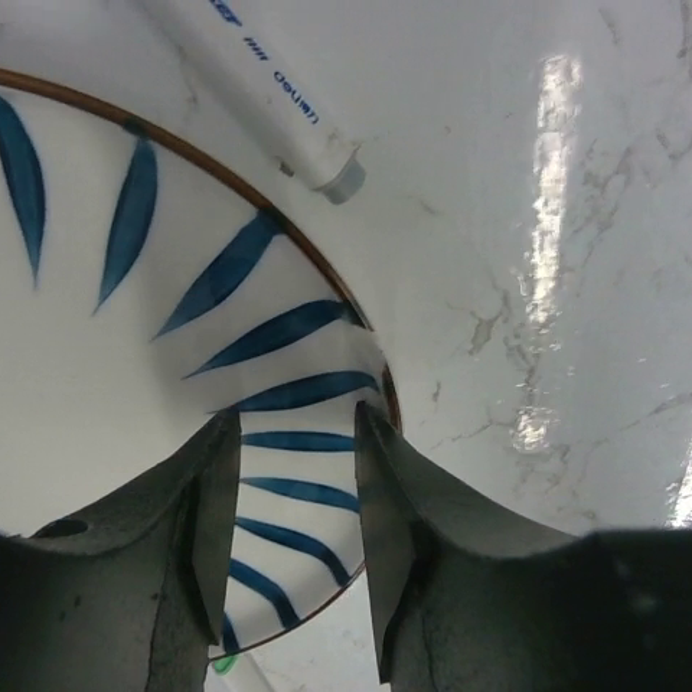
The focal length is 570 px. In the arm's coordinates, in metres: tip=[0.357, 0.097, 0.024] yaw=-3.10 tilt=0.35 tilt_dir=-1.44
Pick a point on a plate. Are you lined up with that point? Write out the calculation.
Plate: at (62, 287)
Spot straight below the gripper: (298, 407)
Offset right in the picture ≈ -0.057 m
Offset up in the picture ≈ 0.035 m
Picture right, in the arm's axes = (cos(yaw), sin(yaw)) = (cos(-3.10), sin(-3.10)) = (-0.999, -0.042)
Picture up, in the arm's axes = (-sin(yaw), cos(yaw)) = (0.042, -0.999)
Move = offset right * picture right + offset up * picture up = -0.057 * (-0.999, -0.042) + 0.035 * (0.042, -0.999) = (0.058, -0.033) m
New position = tip + move = (0.357, 0.097) + (0.058, -0.033) = (0.415, 0.064) m
Length of the move = sqrt(0.058^2 + (-0.033)^2) = 0.067 m
Lined up (within 0.02 m)? 0.067 >= 0.02, so no
